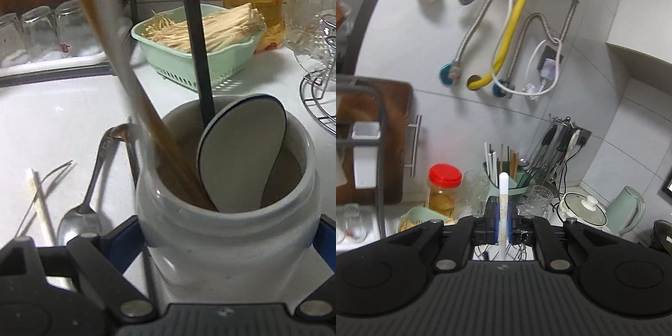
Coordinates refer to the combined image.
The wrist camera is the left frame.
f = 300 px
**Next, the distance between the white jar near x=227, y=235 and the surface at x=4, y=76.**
46.6 cm

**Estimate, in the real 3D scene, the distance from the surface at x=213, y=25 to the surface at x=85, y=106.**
18.1 cm

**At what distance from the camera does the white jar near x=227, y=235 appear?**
8.9 cm

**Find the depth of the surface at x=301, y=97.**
32.1 cm

